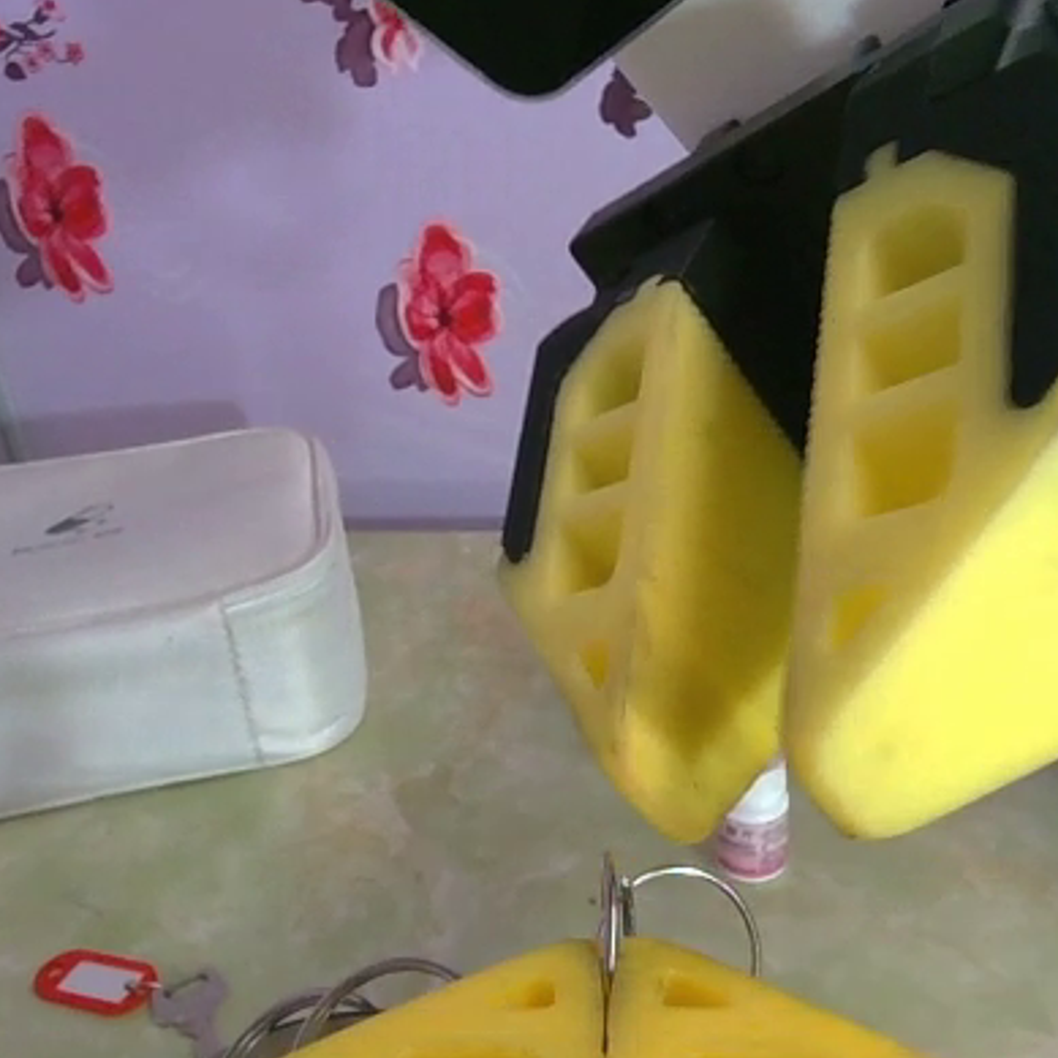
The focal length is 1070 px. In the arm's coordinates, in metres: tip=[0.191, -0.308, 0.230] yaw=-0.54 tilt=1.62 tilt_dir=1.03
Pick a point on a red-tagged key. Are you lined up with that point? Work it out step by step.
Red-tagged key: pixel (96, 983)
Spot straight below the gripper: below the picture
Error right in the picture ≈ -0.206 m
Error up in the picture ≈ 0.205 m
Picture right, in the arm's axes = (cos(yaw), sin(yaw)) = (cos(-0.54), sin(-0.54)) = (0.858, -0.514)
Picture up, in the arm's axes = (-sin(yaw), cos(yaw)) = (0.514, 0.858)
Move = error right × picture right + error up × picture up = -0.206 × (0.858, -0.514) + 0.205 × (0.514, 0.858) = (-0.071, 0.282) m
Target = tip + move = (0.191, -0.308) + (-0.071, 0.282) = (0.120, -0.026) m
Distance to move = √((-0.071)² + 0.282²) = 0.291 m
Lined up (within 0.02 m)? 0.291 ≥ 0.02, so no
